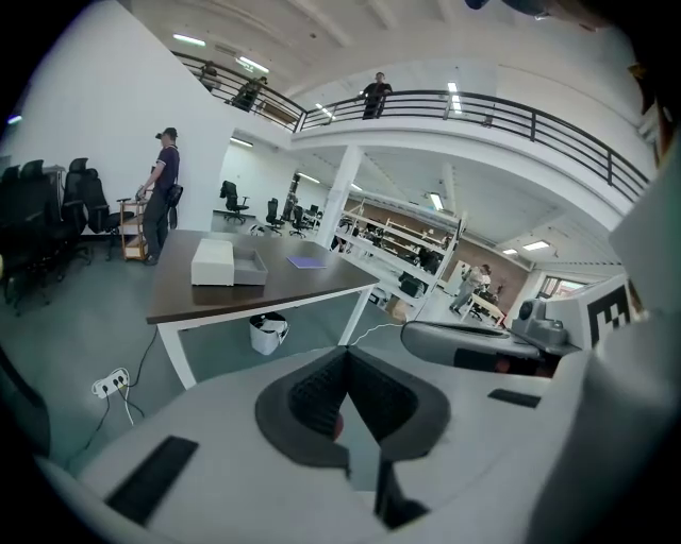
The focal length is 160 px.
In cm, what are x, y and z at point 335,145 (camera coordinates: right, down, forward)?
(-15.5, -267.2, 295.6)

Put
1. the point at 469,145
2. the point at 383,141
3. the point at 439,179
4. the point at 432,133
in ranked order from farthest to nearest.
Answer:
1. the point at 439,179
2. the point at 383,141
3. the point at 432,133
4. the point at 469,145

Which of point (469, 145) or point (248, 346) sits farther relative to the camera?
point (469, 145)

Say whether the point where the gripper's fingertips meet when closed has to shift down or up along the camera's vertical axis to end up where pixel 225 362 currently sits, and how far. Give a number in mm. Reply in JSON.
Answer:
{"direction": "down", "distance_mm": 624}

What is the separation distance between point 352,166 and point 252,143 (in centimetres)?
368.9

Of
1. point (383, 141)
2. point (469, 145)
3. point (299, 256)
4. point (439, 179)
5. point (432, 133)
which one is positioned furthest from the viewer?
point (439, 179)

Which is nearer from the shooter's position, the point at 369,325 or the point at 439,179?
the point at 369,325

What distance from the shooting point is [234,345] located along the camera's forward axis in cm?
106.2

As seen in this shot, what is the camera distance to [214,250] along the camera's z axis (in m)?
0.54

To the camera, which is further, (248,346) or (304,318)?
(304,318)

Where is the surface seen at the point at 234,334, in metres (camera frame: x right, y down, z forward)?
(-0.913, 0.554, 1.152)

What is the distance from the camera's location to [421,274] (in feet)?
7.17

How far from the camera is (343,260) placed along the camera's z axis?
4.396 ft

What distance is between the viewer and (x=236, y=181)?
4314 millimetres

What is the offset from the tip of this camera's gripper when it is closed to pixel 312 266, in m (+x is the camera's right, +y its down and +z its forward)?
(-0.198, -0.070, 0.874)

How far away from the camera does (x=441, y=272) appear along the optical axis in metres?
1.98

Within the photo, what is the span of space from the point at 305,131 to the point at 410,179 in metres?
3.13

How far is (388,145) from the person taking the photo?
7.432ft

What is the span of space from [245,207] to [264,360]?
4769 millimetres

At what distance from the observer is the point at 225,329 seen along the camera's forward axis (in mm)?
1145

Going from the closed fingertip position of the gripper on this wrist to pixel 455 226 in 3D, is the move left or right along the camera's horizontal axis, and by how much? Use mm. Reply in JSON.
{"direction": "right", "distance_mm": 1640}

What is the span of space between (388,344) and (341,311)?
72.7cm

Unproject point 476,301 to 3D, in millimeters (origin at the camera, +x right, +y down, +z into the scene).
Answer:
(3984, 976, 3955)

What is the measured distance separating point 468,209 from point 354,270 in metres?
4.82

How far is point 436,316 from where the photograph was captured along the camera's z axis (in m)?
3.69

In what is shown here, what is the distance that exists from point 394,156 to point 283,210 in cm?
475.5

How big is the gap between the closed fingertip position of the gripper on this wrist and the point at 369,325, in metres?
2.05
